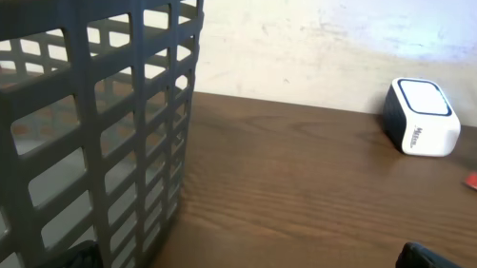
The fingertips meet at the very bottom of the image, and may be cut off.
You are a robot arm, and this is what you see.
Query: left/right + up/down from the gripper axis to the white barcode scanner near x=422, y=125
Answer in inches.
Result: right by 10.2 inches; down by 3.8 inches
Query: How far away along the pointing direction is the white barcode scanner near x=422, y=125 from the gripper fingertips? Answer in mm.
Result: ~353 millimeters
